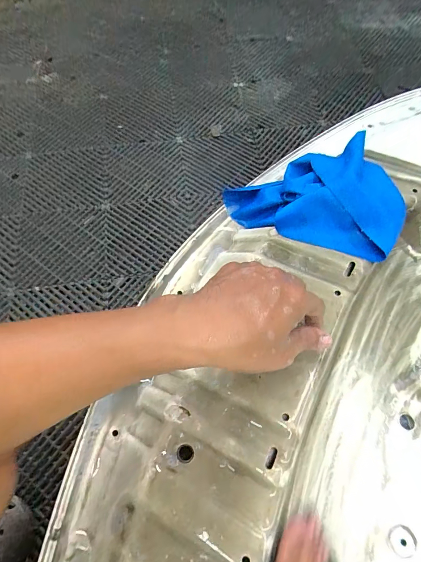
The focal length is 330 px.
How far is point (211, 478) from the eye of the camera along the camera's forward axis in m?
0.304

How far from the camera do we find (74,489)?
0.334m

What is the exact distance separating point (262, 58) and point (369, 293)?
0.985 m

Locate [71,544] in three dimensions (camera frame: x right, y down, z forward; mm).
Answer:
(-131, 248, 309)

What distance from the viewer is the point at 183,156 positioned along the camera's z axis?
86.7 cm

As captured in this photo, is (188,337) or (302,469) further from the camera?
(302,469)

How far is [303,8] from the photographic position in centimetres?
109.1

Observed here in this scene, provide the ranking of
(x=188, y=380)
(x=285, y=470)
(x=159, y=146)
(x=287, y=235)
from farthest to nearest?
(x=159, y=146), (x=287, y=235), (x=188, y=380), (x=285, y=470)

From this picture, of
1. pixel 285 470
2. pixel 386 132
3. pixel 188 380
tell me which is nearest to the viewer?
pixel 285 470

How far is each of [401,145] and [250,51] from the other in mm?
788

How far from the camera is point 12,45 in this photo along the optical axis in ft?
3.311

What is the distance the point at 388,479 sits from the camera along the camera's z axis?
1.203ft

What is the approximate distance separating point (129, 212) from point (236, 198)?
0.373 meters

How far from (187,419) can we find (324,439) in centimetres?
14.3

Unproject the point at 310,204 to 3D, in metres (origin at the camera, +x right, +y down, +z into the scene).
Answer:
(0.123, -0.094, 0.402)

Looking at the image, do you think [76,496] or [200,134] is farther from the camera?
[200,134]

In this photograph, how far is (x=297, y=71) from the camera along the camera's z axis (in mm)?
995

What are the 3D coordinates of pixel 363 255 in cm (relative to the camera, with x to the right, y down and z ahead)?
(18.7, -3.2, 40.1)

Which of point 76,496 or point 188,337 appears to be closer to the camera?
point 188,337

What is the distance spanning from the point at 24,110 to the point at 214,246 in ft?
2.665

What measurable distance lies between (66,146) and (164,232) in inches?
14.22

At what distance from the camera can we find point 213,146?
2.903 feet

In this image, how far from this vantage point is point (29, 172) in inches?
32.36
